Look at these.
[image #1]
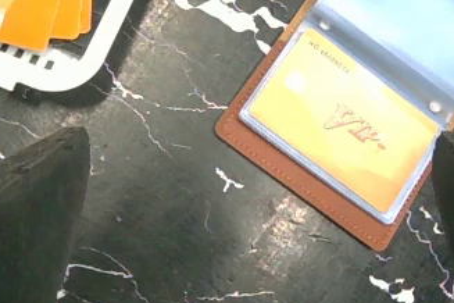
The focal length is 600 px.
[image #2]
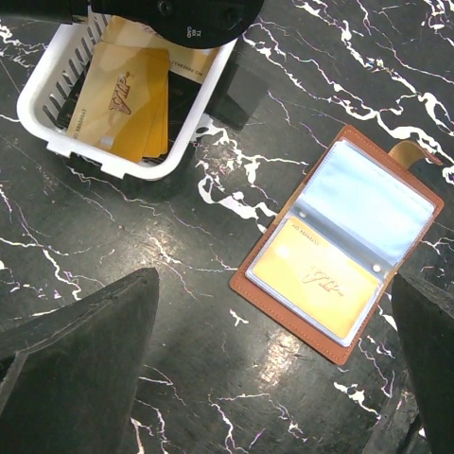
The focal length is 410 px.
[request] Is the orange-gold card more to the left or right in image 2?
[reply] right
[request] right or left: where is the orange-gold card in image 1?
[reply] right
